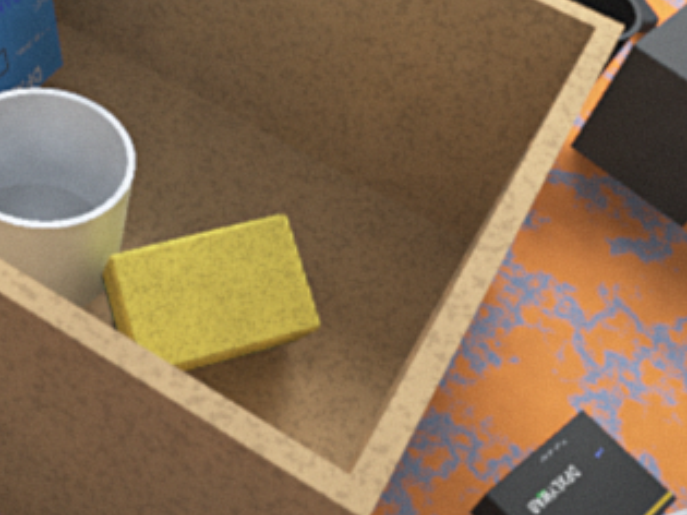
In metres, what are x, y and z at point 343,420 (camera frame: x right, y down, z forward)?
(-0.001, 0.082, 0.550)

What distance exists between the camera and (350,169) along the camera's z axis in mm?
650

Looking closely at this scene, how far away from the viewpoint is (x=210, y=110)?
65.9cm

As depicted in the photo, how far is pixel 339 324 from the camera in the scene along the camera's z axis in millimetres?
585

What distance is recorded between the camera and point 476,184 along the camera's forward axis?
61.7cm

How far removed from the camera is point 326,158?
0.653 metres

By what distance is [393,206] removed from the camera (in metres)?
0.650

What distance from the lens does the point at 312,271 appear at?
1.977ft

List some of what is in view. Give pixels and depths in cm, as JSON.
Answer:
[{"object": "mug", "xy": [38, 180], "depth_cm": 57.9}]

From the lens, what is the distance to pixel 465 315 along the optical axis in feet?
1.288

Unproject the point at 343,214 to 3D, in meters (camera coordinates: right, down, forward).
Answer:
(0.000, -0.025, 0.635)
